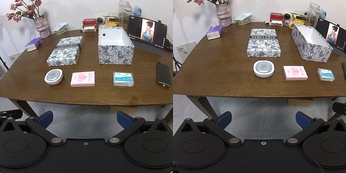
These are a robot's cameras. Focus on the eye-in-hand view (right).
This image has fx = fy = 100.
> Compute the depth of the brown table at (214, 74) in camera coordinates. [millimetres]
418
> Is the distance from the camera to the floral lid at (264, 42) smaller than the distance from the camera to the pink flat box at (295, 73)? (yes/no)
No
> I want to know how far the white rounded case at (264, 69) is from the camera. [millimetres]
383
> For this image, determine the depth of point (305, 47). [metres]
0.419
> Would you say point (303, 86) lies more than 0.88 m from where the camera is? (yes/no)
No
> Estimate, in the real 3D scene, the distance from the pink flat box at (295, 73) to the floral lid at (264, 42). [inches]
9.3
